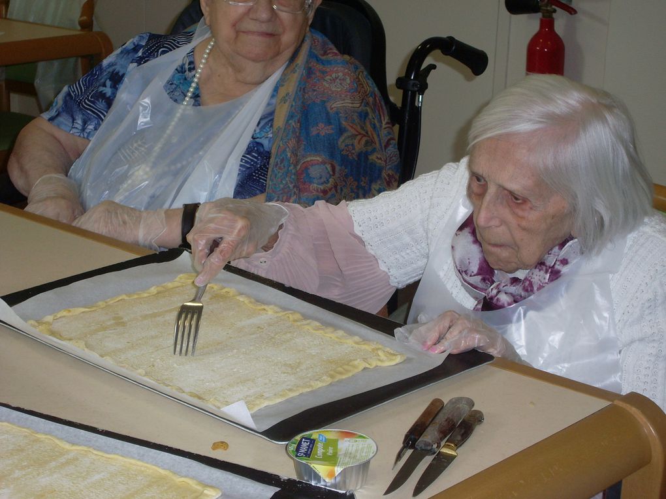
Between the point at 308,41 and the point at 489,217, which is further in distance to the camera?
the point at 308,41

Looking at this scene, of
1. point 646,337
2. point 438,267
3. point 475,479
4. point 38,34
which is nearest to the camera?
point 475,479

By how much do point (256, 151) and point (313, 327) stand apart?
0.94m

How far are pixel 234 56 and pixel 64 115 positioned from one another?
1.66ft

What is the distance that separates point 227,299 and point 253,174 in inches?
30.8

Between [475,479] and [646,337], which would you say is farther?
[646,337]

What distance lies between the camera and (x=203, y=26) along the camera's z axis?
214 cm

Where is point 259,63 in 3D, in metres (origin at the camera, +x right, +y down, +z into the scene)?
(-0.19, -0.47, 1.99)

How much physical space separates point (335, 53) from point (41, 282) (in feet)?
3.58

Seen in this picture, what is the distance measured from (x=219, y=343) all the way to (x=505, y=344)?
0.43 meters

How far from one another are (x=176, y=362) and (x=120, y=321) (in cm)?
15

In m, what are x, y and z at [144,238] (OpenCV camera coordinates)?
(-0.39, -0.02, 1.62)

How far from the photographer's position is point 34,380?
92 cm

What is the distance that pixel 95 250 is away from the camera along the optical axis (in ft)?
4.48

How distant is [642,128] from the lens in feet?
8.70

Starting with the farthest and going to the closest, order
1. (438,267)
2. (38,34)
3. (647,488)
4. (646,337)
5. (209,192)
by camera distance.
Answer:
(38,34), (209,192), (438,267), (646,337), (647,488)

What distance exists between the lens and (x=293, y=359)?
999mm

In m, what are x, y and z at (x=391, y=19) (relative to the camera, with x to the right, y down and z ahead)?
(0.25, -0.99, 3.38)

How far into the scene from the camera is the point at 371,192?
1.98 m

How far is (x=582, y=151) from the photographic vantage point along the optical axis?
1.16 metres

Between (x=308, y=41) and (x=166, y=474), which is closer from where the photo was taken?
(x=166, y=474)

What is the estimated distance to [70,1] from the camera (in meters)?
3.85

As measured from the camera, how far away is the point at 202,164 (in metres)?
1.93
